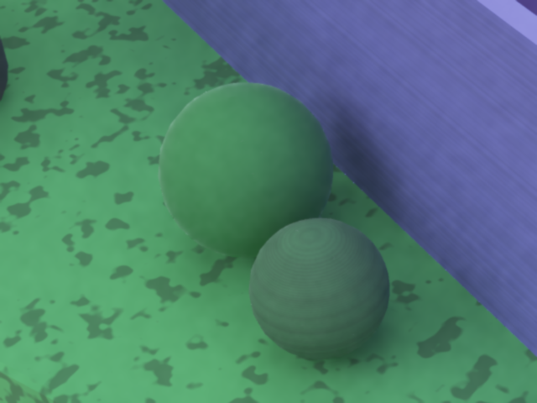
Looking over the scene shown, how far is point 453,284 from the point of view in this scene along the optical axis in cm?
61.5

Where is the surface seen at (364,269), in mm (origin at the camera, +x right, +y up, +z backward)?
(28, -20, -575)

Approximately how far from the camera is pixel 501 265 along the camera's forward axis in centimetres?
58.0

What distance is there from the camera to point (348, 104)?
2.092 feet

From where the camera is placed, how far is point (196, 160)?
60.7 centimetres

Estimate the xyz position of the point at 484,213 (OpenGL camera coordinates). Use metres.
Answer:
(0.064, -0.004, -0.576)

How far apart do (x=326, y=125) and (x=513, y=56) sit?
0.507 feet

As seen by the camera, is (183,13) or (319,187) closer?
(319,187)

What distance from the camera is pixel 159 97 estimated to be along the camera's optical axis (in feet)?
2.362

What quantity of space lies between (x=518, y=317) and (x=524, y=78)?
0.319 ft

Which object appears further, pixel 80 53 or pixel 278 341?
pixel 80 53

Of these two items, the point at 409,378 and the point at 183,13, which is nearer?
the point at 409,378

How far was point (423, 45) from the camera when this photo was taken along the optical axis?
0.565m

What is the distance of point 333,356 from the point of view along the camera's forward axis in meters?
0.584

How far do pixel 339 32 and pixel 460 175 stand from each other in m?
0.070

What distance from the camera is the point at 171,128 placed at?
0.623 meters

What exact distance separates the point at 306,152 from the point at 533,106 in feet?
0.361
